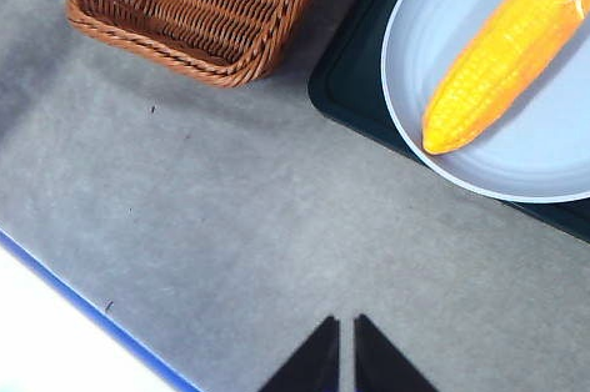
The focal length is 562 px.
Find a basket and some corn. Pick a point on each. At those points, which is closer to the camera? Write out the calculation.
Basket: pixel (170, 18), depth ≈ 47.0 cm
Corn: pixel (509, 54), depth ≈ 32.7 cm
Compare the depths: 32.7 < 47.0
Closer to the camera: corn
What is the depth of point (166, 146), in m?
0.45
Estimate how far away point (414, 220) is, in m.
0.37
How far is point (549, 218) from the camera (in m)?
0.34
